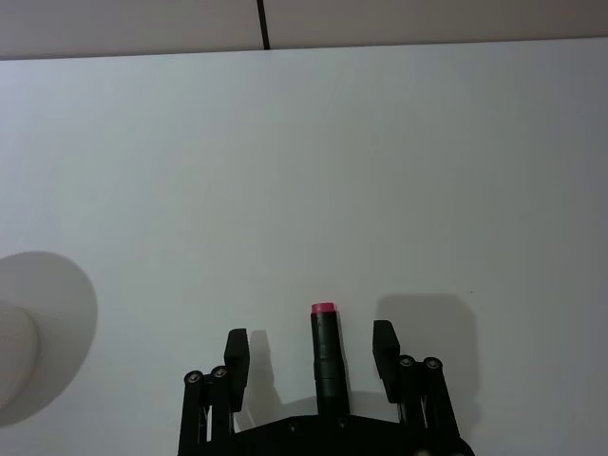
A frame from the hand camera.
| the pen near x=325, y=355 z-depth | 0.20m |
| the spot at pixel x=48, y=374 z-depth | 0.22m |
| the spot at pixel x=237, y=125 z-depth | 0.28m |
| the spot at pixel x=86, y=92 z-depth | 0.30m |
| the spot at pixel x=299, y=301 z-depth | 0.23m |
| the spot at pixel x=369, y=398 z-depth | 0.21m |
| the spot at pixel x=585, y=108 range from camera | 0.28m |
